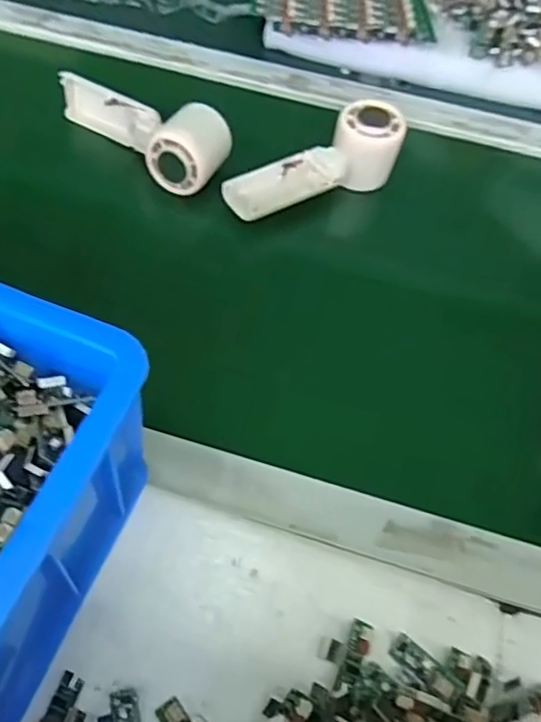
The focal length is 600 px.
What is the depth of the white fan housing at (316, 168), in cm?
51.0
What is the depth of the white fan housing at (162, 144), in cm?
52.6
